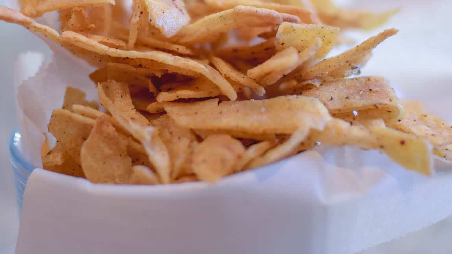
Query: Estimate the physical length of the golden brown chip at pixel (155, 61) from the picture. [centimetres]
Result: 4.9 centimetres
